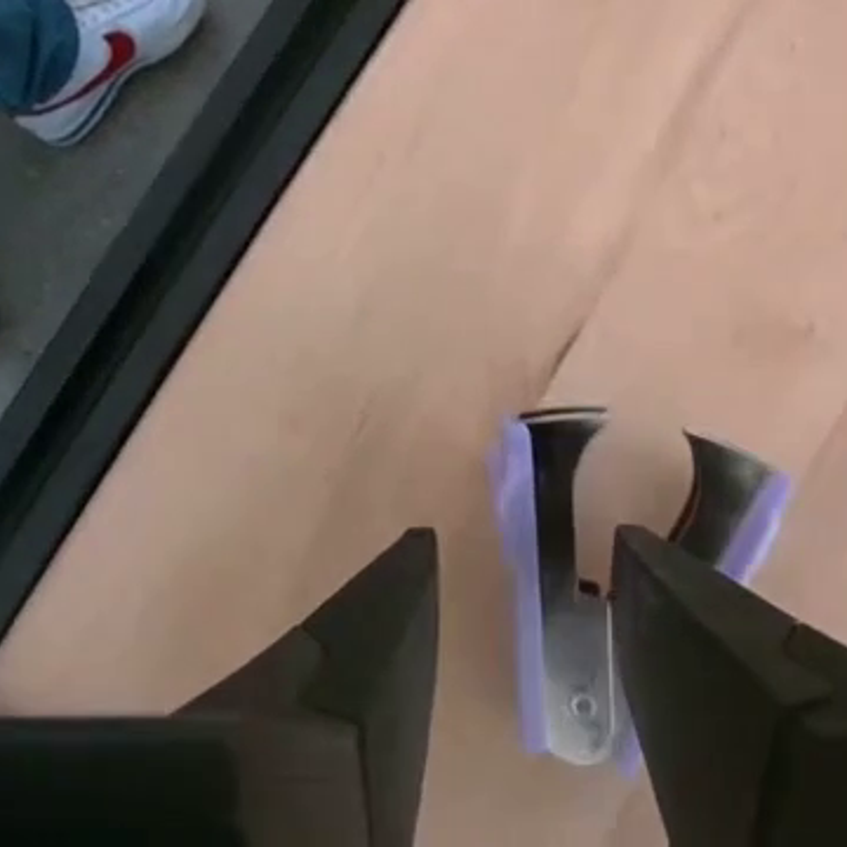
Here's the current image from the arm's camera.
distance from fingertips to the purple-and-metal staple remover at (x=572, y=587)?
1.1 cm
